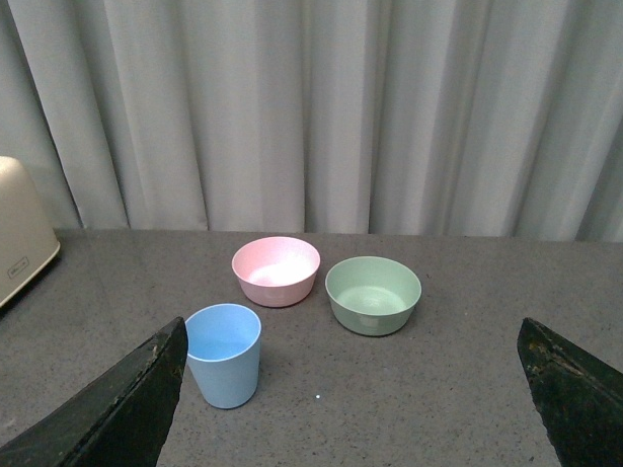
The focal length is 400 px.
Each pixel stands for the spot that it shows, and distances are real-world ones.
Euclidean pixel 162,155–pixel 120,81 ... 11.8 cm
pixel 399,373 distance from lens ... 43.9 cm
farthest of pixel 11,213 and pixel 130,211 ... pixel 130,211
